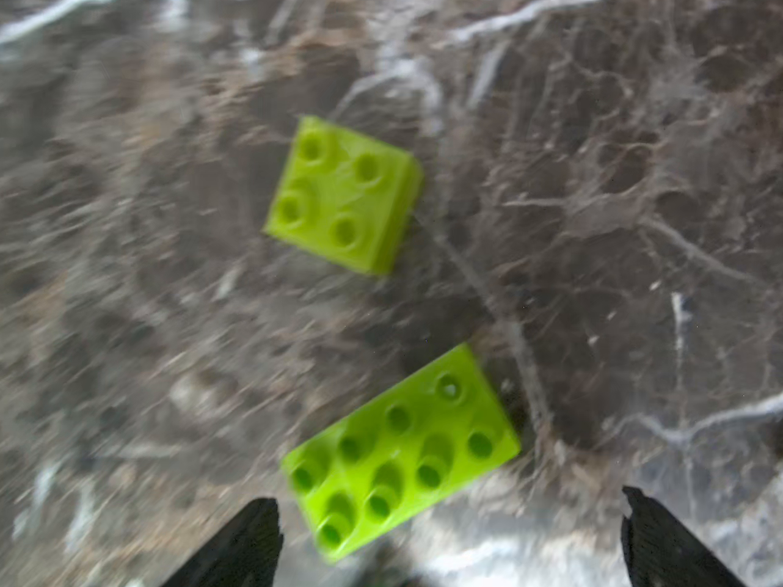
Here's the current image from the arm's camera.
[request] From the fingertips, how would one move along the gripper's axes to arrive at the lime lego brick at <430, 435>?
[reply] 0.01 m to the left; 0.00 m up; 0.02 m forward
